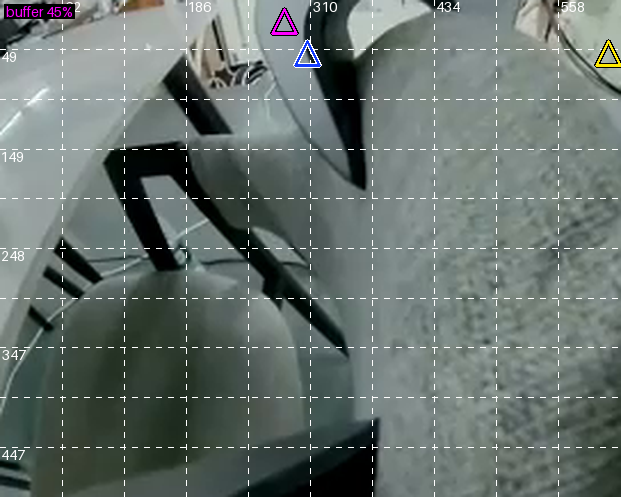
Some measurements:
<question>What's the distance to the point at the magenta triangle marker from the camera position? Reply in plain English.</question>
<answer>Looks like 0.137 m.</answer>
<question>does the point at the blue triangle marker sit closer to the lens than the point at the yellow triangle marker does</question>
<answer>Yes</answer>
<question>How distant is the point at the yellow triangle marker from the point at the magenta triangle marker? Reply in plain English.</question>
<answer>Close to 2.985 m.</answer>
